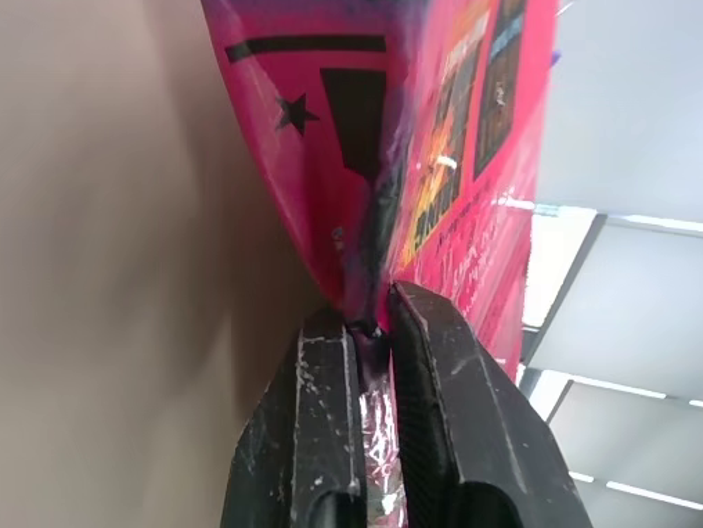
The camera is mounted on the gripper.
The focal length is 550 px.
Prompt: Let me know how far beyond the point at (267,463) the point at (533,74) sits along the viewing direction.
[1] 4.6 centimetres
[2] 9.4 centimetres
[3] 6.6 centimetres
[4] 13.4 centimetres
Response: [2]

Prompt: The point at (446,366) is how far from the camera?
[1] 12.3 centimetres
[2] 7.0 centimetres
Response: [2]

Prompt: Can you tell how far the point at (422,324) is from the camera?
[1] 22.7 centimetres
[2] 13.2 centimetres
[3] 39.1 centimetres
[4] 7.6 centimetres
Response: [4]

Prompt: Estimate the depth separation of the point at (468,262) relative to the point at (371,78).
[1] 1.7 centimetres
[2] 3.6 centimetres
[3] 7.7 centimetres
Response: [3]

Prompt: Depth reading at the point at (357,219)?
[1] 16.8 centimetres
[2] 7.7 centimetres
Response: [2]

